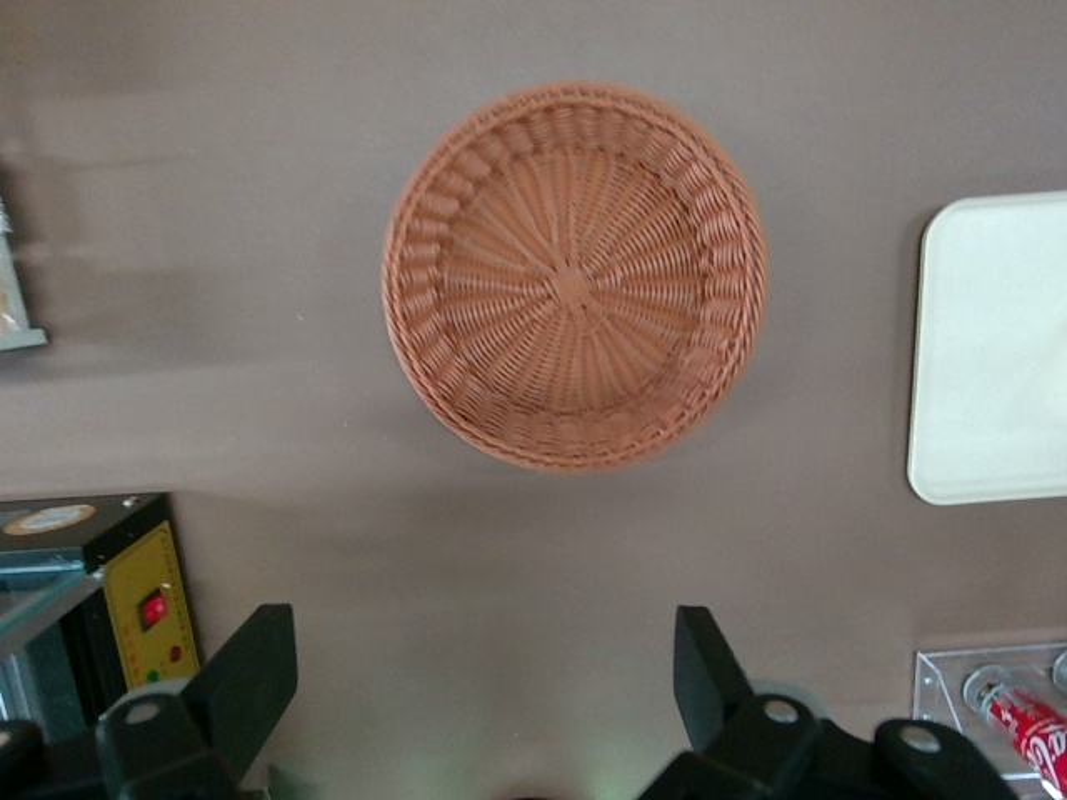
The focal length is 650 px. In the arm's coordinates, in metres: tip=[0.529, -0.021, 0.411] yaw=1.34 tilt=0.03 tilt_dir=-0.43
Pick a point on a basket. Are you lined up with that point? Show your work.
Basket: at (577, 277)
Spot straight below the gripper: (523, 379)
Error right in the image ≈ 0.045 m
Error up in the image ≈ 0.084 m
Image right, in the arm's axes = (cos(yaw), sin(yaw)) = (cos(1.34), sin(1.34)) = (0.229, 0.973)
Image up, in the arm's axes = (-sin(yaw), cos(yaw)) = (-0.973, 0.229)
Move = error right × image right + error up × image up = 0.045 × (0.229, 0.973) + 0.084 × (-0.973, 0.229) = (-0.071, 0.063) m
Target = tip + move = (0.529, -0.021) + (-0.071, 0.063) = (0.458, 0.042) m
Distance to move = √((-0.071)² + 0.063²) = 0.095 m
Lined up (within 0.02 m)? 0.095 ≥ 0.02, so no
